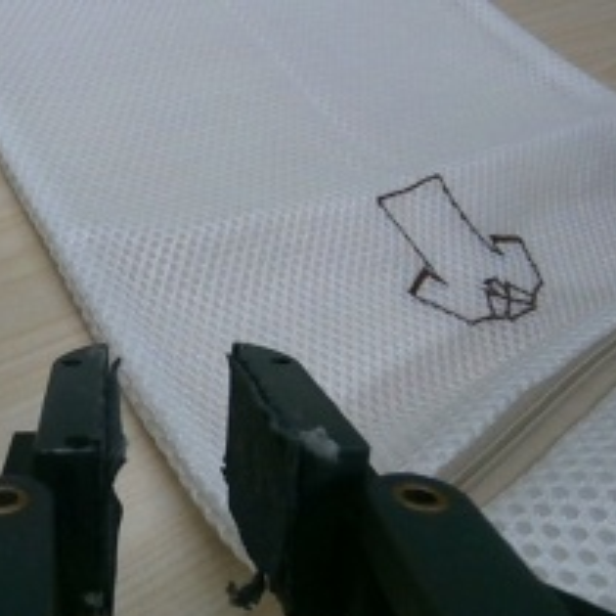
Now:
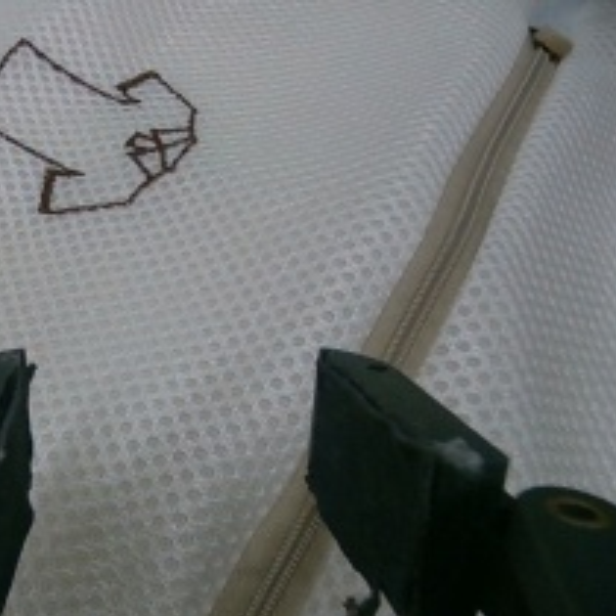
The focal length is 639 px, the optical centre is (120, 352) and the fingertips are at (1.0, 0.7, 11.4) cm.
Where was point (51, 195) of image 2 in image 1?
[420, 285]
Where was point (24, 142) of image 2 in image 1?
[415, 242]
